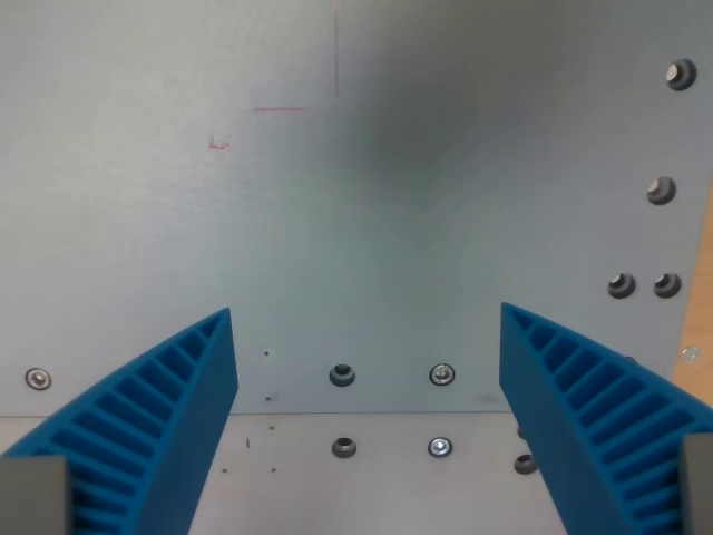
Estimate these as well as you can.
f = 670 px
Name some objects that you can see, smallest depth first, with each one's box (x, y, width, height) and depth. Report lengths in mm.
- silver metal screw: [666, 64, 14, 18], 401 mm
- black rubber grommet: [666, 59, 31, 32], 401 mm
- black rubber grommet: [647, 177, 29, 28], 427 mm
- black rubber grommet: [608, 273, 28, 26], 449 mm
- black rubber grommet: [654, 273, 28, 26], 450 mm
- silver metal screw: [430, 363, 25, 23], 471 mm
- silver metal screw: [26, 368, 25, 22], 472 mm
- black rubber grommet: [329, 364, 26, 23], 472 mm
- silver metal screw: [682, 347, 18, 14], 475 mm
- silver metal screw: [429, 437, 23, 21], 493 mm
- black rubber grommet: [332, 437, 24, 22], 493 mm
- black rubber grommet: [514, 454, 24, 21], 498 mm

